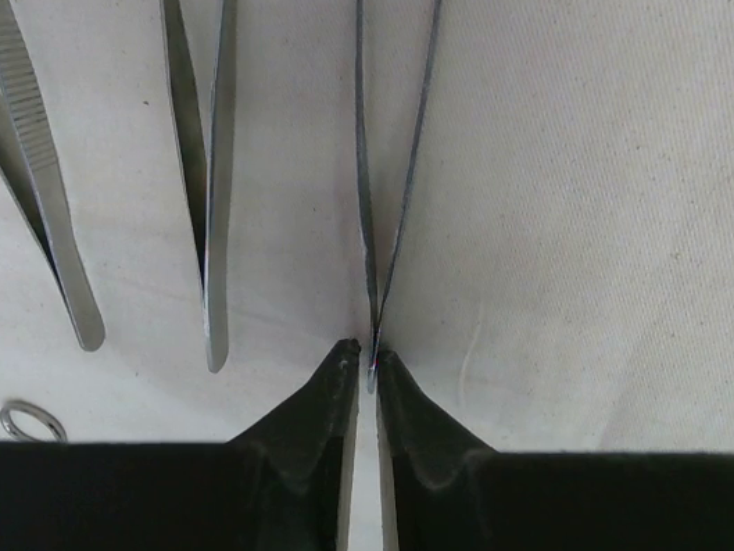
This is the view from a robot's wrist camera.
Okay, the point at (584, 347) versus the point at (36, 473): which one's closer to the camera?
the point at (36, 473)

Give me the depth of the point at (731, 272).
11.1 cm

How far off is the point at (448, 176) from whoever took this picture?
11.8 cm

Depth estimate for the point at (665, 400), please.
13.0 cm

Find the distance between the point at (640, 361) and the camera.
12.7 cm

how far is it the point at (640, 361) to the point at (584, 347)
1.3 cm

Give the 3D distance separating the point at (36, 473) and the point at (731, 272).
12.5 cm

